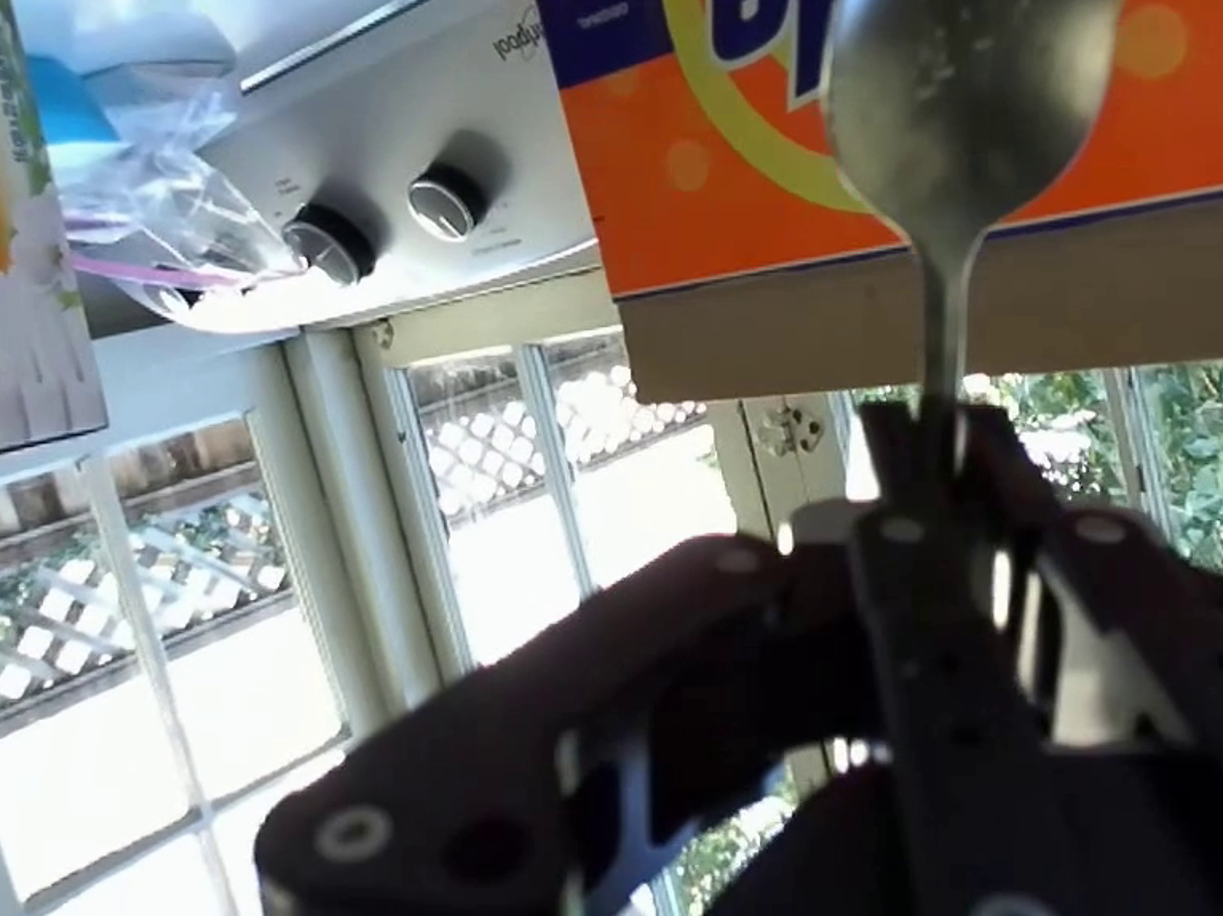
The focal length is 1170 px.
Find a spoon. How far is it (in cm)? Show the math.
Location: (973, 24)
Endpoints: (824, 64), (1067, 165)
Apparent size = √((1067 − 824)² + (165 − 64)²) = 263 px
Physical size ≈ 3.4 cm
Distance from the camera = focal length × physical size / apparent size = 1170 × 3.4 / 263 = 15.1 cm
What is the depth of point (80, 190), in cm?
70.6
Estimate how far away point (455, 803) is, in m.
0.09
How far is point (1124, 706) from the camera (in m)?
0.10
